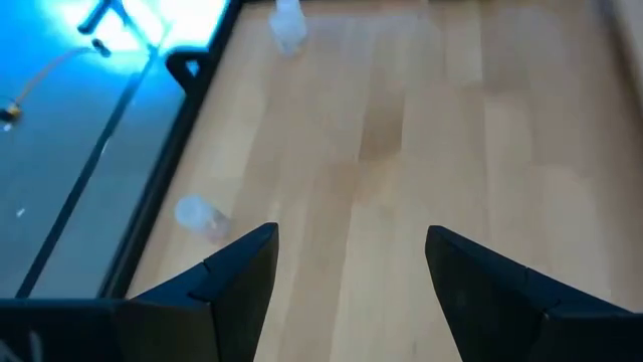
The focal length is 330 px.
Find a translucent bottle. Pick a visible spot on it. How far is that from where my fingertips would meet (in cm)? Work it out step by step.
Where the fingertips would meet: pixel (354, 241), depth ~ 11.0 cm
Translucent bottle: pixel (197, 215), depth ~ 33.0 cm
Ahead = object depth - fingertip depth = 33.0 - 11.0 = 22.0 cm
Right of the fingertips ~ -13.9 cm
Down from the fingertips ~ 1.3 cm
Straight-line distance = sqrt(ahead**2 + right**2 + down**2) = sqrt(22.0**2 + (-13.9)**2 + 1.3**2) = 26.1 cm
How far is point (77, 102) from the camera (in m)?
1.987
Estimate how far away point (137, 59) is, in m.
2.070
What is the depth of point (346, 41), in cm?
48.5
